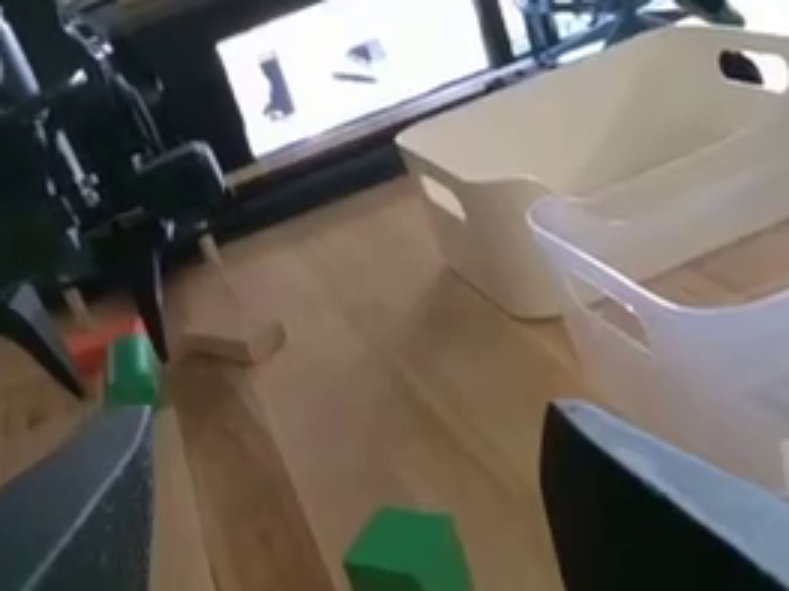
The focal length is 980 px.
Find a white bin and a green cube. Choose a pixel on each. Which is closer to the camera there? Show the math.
White bin: pixel (625, 133), depth ≈ 61.0 cm
Green cube: pixel (406, 562), depth ≈ 32.1 cm
Compare the depths: 32.1 < 61.0
Answer: green cube
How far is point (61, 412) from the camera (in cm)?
57.6
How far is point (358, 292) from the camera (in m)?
0.593
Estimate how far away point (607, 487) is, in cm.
8.9
